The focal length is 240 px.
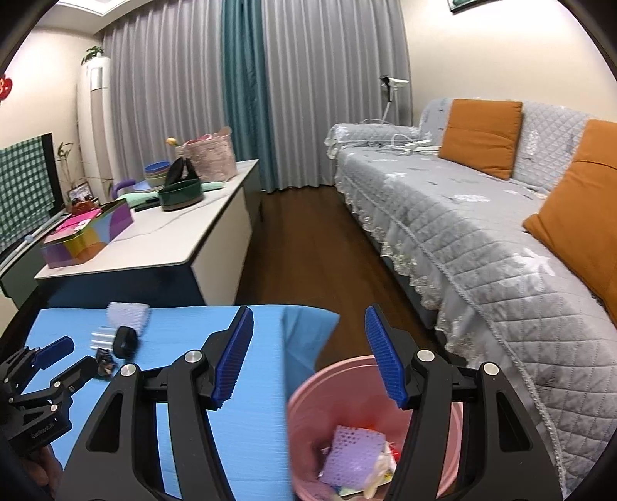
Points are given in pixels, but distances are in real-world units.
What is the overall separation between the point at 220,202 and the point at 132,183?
0.572 meters

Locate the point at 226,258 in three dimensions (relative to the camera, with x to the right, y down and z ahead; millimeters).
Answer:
(-207, 14, 572)

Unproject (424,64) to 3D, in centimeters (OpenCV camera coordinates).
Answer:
(98.7, -160.3, 135.1)

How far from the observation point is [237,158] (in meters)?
1.916

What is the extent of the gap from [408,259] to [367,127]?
1.218 m

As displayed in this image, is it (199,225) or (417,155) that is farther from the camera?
(417,155)

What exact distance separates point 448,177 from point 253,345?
2.661 feet

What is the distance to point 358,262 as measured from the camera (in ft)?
3.414

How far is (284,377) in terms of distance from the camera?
0.894ft

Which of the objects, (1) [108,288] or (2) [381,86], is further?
(2) [381,86]

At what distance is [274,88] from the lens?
1.658 meters

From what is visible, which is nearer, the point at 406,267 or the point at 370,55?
the point at 406,267

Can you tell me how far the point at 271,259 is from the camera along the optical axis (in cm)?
111.5

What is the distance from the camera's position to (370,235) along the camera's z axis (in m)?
1.041

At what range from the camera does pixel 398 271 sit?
0.701 m

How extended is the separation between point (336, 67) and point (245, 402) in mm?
2312

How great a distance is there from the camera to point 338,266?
3.393 ft

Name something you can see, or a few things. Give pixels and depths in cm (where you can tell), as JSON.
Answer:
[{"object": "purple mesh sheet", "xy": [353, 455]}, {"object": "pink bin", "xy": [309, 424], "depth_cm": 30.4}]
